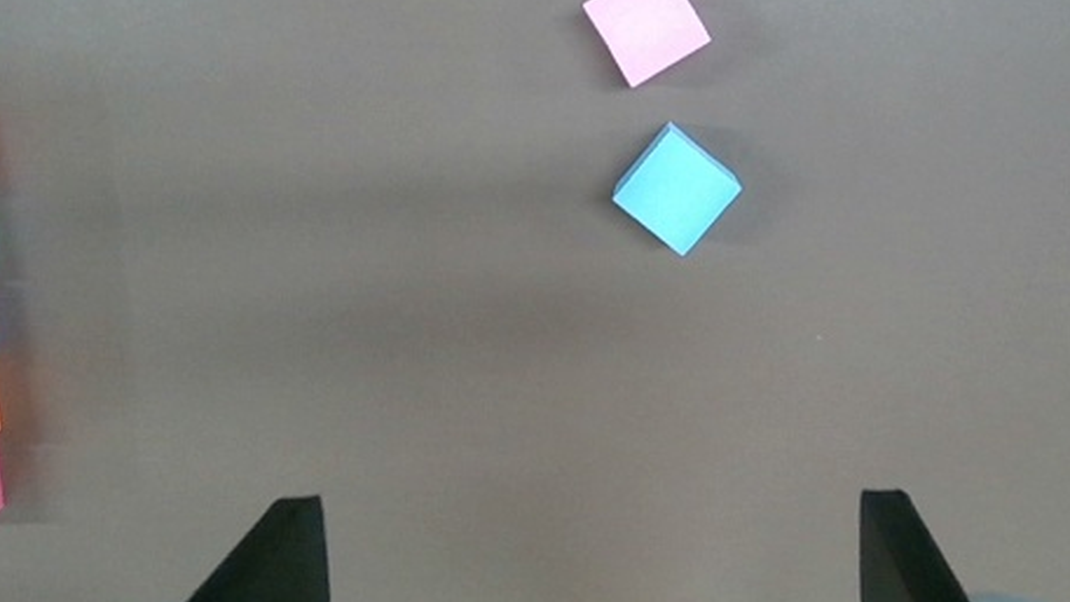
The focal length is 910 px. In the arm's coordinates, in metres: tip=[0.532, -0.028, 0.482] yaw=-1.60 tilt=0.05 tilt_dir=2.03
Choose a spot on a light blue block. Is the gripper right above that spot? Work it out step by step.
Light blue block: pixel (673, 188)
Going straight down, the gripper lands at: (657, 181)
Gap right in the picture ≈ 0.009 m
Gap up in the picture ≈ -0.005 m
Picture right, in the arm's axes = (cos(yaw), sin(yaw)) = (cos(-1.60), sin(-1.60)) = (-0.029, -1.000)
Picture up, in the arm's axes = (-sin(yaw), cos(yaw)) = (1.000, -0.029)
Move = gap right × picture right + gap up × picture up = 0.009 × (-0.029, -1.000) + (-0.005) × (1.000, -0.029) = (-0.005, -0.009) m
Target = tip + move = (0.532, -0.028) + (-0.005, -0.009) = (0.527, -0.037) m
Distance to move = √((-0.005)² + (-0.009)²) = 0.010 m
Lined up (within 0.02 m)? 0.010 < 0.02, so yes
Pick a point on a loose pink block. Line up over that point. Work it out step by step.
Loose pink block: pixel (649, 19)
Going straight down, the gripper lands at: (657, 181)
Gap right in the picture ≈ -0.005 m
Gap up in the picture ≈ 0.103 m
Picture right, in the arm's axes = (cos(yaw), sin(yaw)) = (cos(-1.60), sin(-1.60)) = (-0.029, -1.000)
Picture up, in the arm's axes = (-sin(yaw), cos(yaw)) = (1.000, -0.029)
Move = gap right × picture right + gap up × picture up = -0.005 × (-0.029, -1.000) + 0.103 × (1.000, -0.029) = (0.103, 0.002) m
Target = tip + move = (0.532, -0.028) + (0.103, 0.002) = (0.635, -0.026) m
Distance to move = √(0.103² + 0.002²) = 0.103 m
Lined up before the move (within 0.02 m)? 0.103 ≥ 0.02, so no
